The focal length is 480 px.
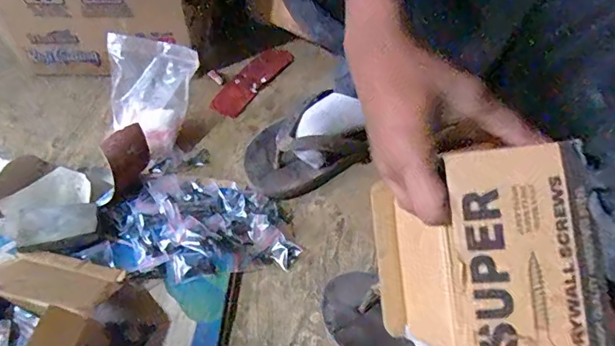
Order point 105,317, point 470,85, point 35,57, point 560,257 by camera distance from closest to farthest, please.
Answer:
point 560,257, point 470,85, point 105,317, point 35,57

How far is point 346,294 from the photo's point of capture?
48.6 centimetres

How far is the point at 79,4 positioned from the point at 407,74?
1.527 ft

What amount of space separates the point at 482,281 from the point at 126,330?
0.341m

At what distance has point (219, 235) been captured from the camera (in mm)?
520

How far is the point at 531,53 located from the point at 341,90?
28.3cm

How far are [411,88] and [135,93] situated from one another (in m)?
0.410

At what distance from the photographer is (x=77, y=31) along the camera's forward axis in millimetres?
618

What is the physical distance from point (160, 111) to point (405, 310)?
1.248 feet

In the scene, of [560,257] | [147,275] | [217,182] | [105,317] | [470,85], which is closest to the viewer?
[560,257]

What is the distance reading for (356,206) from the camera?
1.842 feet

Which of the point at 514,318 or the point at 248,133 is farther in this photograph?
the point at 248,133

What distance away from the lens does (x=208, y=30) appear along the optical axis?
2.091 feet

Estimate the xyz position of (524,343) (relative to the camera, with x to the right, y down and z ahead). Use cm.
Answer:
(11.3, 8.9, 25.9)

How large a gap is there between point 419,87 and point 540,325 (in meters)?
0.148

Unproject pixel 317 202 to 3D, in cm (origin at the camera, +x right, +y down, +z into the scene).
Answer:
(1.1, 3.5, 56.7)

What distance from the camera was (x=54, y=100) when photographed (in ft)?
2.118

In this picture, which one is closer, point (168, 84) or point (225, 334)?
point (225, 334)

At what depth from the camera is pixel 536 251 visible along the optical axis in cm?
26.2

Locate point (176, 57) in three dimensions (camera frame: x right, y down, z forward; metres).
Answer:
(-0.164, -0.144, 0.594)

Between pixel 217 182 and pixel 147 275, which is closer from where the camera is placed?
pixel 147 275

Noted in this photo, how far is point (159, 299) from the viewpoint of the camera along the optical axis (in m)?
0.493

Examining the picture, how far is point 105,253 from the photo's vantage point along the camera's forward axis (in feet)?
1.704
